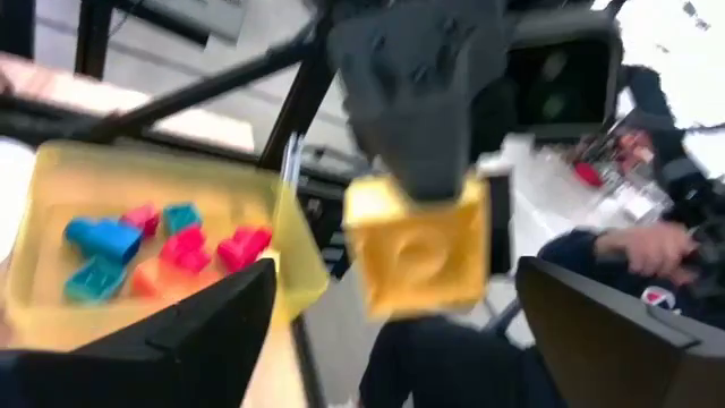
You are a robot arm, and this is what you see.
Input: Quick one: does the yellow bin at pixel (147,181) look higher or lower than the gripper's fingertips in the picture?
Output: higher
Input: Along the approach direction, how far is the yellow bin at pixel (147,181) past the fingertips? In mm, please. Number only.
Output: 310
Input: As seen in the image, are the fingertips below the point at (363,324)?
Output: no
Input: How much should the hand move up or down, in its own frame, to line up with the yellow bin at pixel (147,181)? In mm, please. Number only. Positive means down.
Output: 62
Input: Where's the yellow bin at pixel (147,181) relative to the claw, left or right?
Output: left
